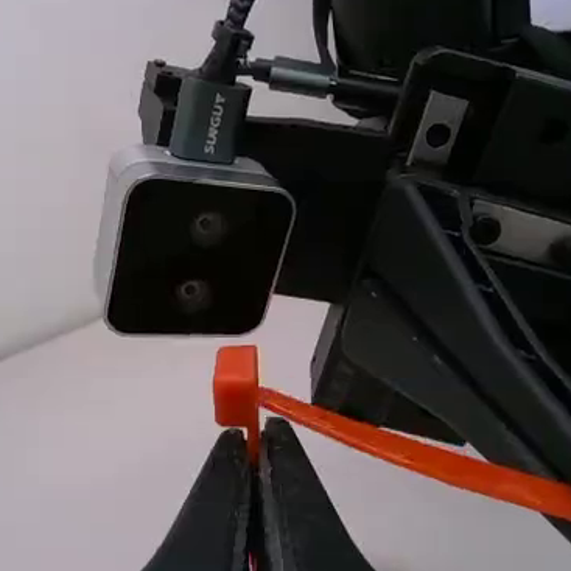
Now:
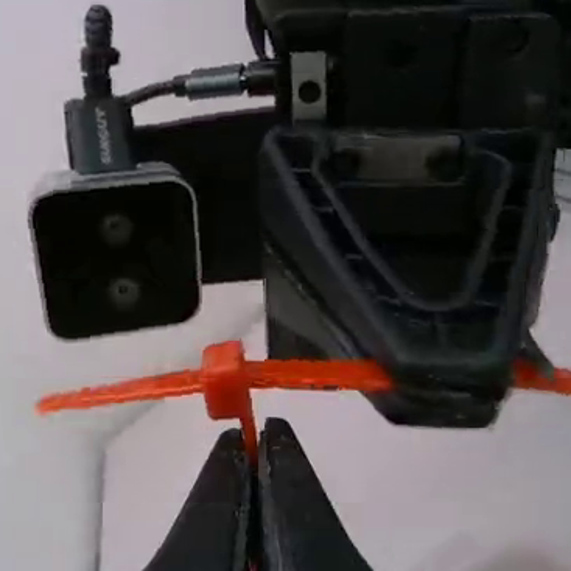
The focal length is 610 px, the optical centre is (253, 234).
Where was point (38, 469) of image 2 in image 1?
out of view
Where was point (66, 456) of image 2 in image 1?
out of view
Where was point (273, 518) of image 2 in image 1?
on the gripper
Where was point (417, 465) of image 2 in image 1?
hidden
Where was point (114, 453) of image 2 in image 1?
out of view
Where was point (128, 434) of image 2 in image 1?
out of view
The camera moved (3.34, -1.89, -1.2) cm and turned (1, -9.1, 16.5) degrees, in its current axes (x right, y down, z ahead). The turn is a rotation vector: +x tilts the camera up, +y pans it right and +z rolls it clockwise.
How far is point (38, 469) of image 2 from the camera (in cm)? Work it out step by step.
Match in image 1: out of view, so can't triangulate
Estimated depth ≈ 77.0 cm
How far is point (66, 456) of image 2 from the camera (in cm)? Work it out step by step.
Match in image 1: out of view, so can't triangulate
Estimated depth ≈ 84.6 cm
